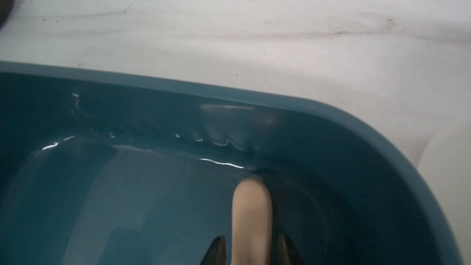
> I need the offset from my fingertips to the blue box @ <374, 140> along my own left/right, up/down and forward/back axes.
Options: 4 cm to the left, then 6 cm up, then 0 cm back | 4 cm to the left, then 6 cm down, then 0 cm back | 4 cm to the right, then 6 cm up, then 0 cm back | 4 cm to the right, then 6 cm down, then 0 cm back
4 cm to the right, then 6 cm up, then 0 cm back
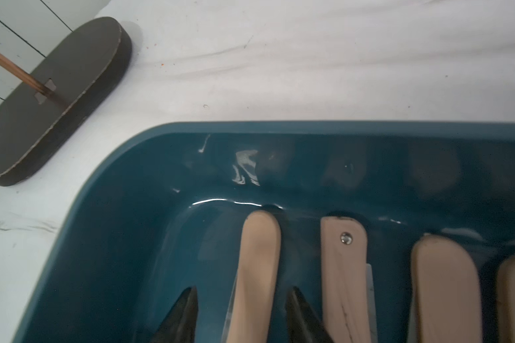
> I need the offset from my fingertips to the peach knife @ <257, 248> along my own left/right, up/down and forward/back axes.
1 cm to the right, then 0 cm up, then 3 cm forward
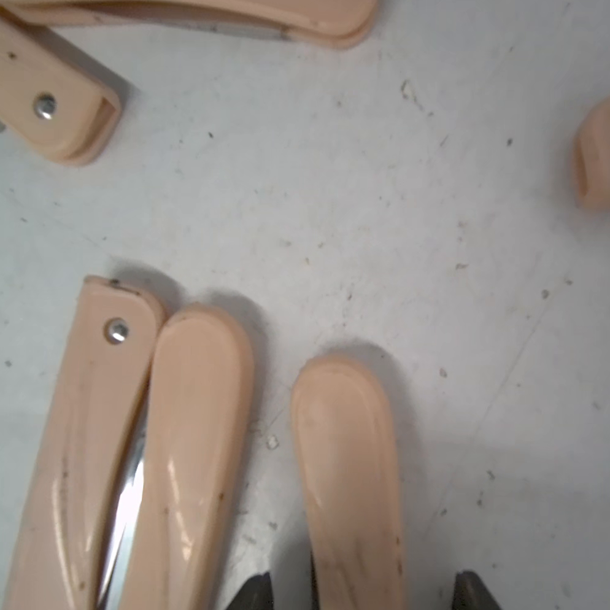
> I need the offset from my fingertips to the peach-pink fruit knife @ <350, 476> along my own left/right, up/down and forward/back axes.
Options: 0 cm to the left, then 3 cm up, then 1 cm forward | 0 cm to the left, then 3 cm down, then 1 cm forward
0 cm to the left, then 3 cm up, then 1 cm forward
